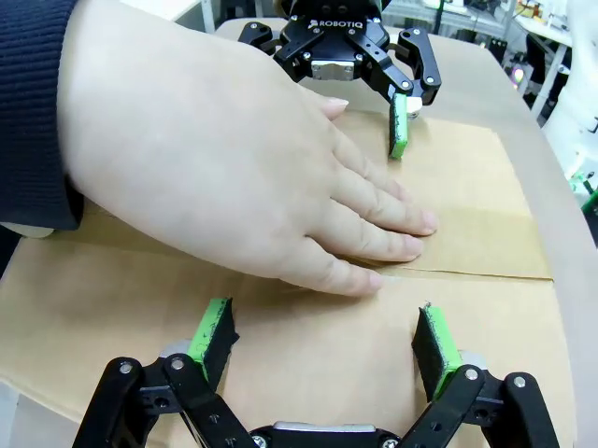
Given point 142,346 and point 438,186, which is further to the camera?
point 438,186

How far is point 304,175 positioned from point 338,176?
2.0 cm

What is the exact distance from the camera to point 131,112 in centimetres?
8.7

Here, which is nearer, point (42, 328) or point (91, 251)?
point (42, 328)

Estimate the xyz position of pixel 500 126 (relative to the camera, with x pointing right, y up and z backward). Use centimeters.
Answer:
(29.4, 15.0, -41.8)

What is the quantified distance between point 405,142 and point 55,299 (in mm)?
224

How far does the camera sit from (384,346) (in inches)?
5.29

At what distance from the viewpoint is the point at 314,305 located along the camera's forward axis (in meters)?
0.15

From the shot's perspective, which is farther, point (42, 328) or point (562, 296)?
point (562, 296)

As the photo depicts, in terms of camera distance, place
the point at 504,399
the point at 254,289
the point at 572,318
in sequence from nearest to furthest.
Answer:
the point at 504,399, the point at 254,289, the point at 572,318

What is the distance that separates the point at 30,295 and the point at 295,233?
0.518 feet

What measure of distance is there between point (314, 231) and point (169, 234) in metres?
0.06

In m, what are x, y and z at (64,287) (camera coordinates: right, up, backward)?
(-0.127, -0.031, -0.150)

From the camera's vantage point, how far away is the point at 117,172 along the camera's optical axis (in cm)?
9.1

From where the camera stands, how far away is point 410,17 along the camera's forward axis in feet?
3.77

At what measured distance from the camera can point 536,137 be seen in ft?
1.34

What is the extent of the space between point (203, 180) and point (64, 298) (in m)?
0.12

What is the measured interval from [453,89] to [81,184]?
1.758ft

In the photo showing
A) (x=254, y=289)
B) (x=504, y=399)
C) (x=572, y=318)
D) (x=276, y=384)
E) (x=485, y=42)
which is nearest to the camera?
(x=504, y=399)

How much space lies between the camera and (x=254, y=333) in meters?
0.14

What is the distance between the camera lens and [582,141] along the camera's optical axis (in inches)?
17.11

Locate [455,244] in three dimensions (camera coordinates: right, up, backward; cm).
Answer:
(8.7, -0.8, -17.4)

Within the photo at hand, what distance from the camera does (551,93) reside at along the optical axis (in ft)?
4.46
